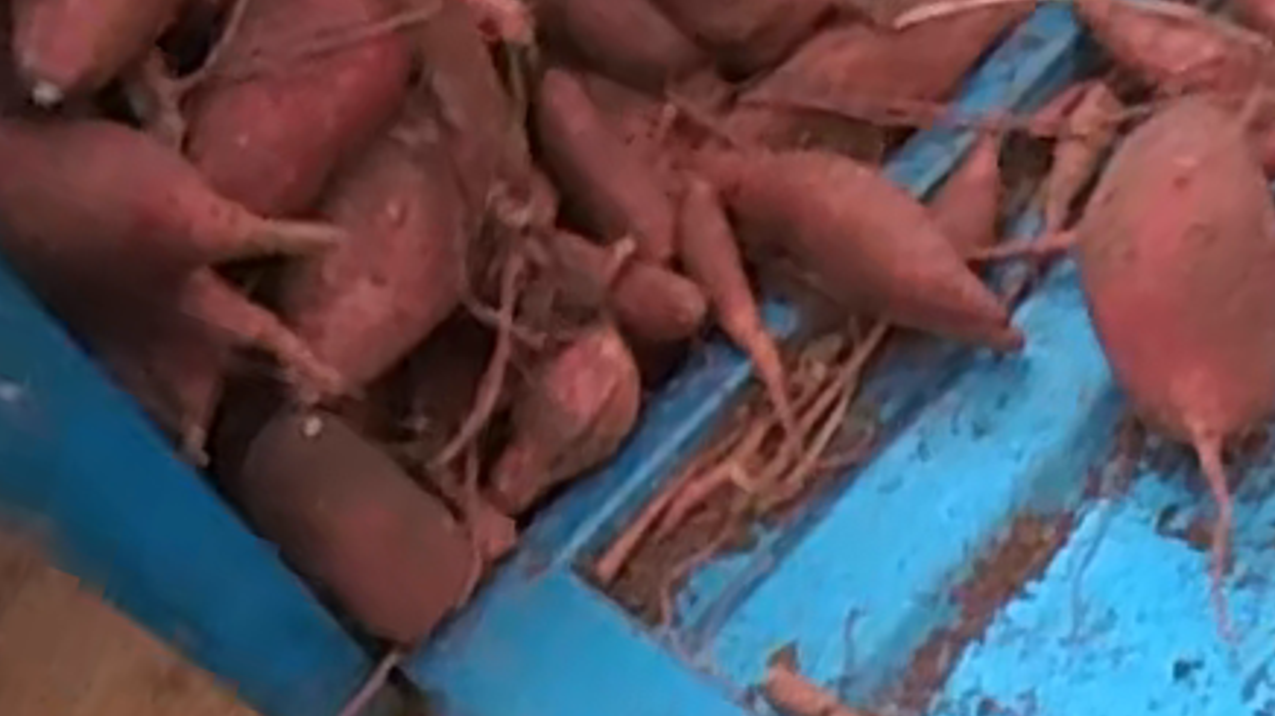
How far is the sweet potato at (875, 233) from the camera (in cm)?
68.0
